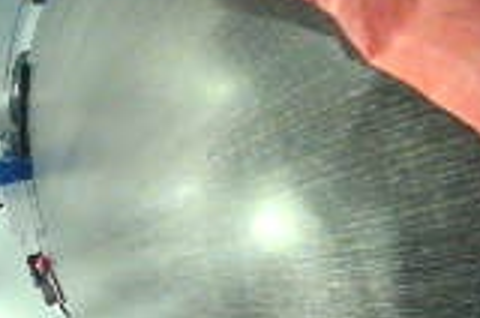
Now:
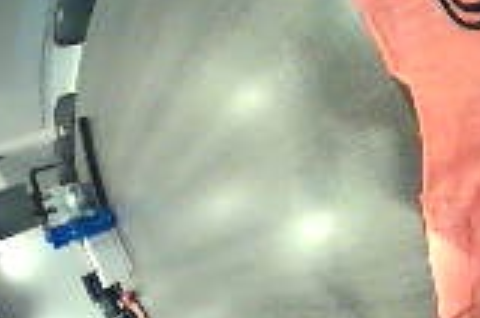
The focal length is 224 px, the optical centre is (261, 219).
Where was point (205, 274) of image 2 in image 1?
[66, 208]
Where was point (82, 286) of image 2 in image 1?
[25, 266]
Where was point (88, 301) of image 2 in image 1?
[29, 283]
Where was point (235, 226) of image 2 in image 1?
[76, 123]
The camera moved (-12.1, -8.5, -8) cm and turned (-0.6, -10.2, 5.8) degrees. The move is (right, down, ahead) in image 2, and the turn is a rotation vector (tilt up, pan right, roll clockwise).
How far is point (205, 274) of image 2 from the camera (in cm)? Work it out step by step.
In image 1: (66, 208)
Lens distortion: too large to triangulate
Estimated depth ≈ 36.3 cm
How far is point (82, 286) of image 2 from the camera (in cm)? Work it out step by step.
In image 1: (25, 266)
Lens distortion: too large to triangulate
Estimated depth ≈ 377.3 cm
